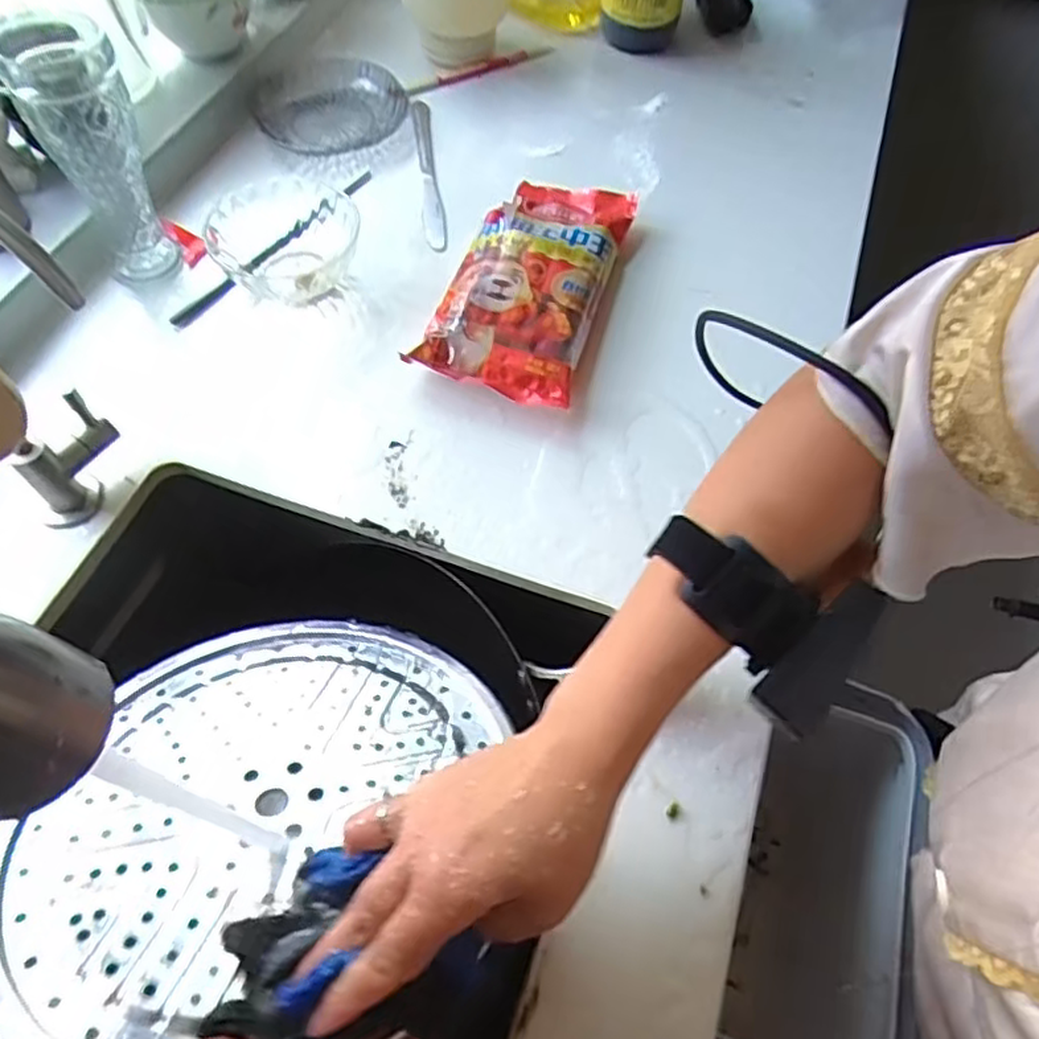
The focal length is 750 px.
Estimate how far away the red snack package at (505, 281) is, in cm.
60.0
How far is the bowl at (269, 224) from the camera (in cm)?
60.0
